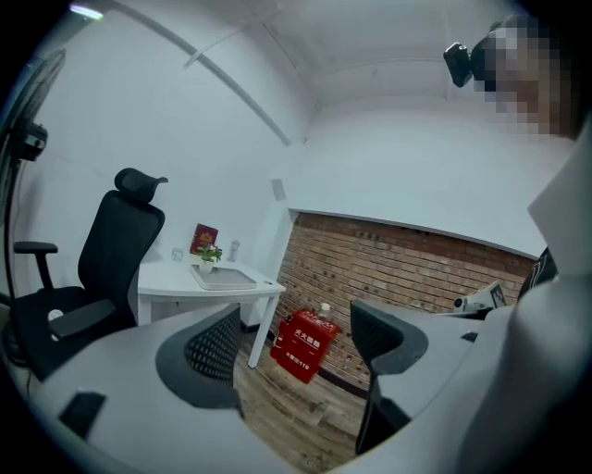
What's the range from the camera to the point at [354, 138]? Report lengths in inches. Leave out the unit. 46.0
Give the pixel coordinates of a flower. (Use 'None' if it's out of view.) [210, 255]
